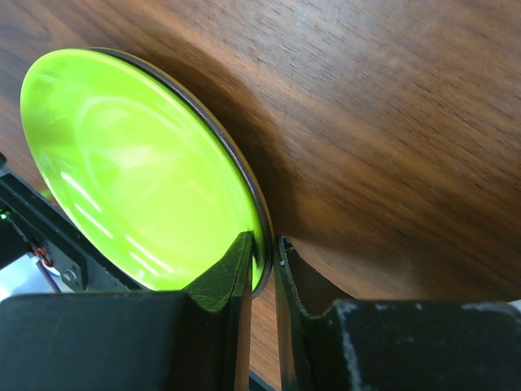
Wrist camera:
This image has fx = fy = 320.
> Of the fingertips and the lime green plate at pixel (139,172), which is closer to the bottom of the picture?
the fingertips
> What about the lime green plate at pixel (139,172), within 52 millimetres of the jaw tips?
nope
